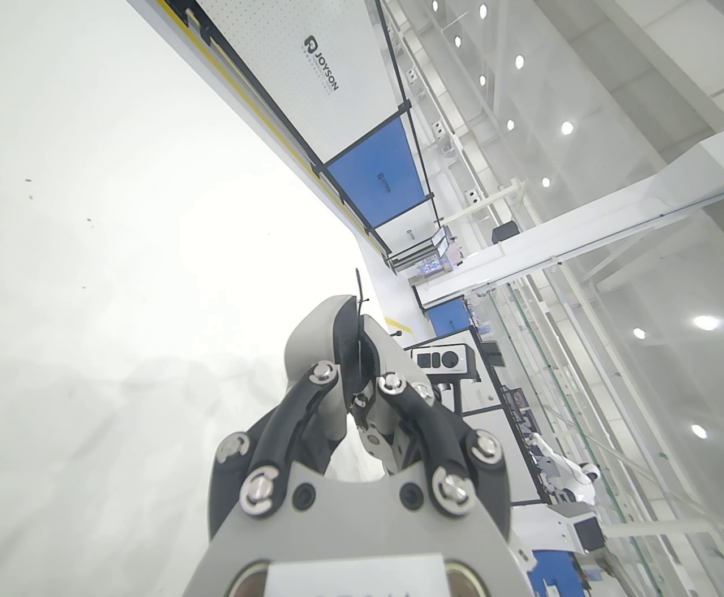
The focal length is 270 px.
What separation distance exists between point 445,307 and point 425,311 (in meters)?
0.37

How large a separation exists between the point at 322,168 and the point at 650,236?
14.762 ft

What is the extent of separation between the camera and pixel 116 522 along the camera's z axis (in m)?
0.13

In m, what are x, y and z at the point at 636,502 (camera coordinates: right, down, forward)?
(4.639, 3.151, 4.088)

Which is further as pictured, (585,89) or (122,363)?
(585,89)

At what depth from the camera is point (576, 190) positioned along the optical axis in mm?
4078

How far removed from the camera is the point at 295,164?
2.23 meters

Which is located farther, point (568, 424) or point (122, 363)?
point (568, 424)

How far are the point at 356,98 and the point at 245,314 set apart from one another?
2494 mm

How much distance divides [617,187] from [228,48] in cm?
475.1

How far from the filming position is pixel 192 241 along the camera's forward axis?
23.5 centimetres

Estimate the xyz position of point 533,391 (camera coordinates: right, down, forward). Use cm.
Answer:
(340.4, 149.4, 500.0)

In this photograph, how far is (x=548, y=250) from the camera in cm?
362.3

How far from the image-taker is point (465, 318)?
453.0 centimetres

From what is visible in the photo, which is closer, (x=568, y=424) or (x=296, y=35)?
(x=296, y=35)

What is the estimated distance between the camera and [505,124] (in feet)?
16.11

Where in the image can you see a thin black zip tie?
(361,298)

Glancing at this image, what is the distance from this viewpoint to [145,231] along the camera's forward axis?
0.653 ft
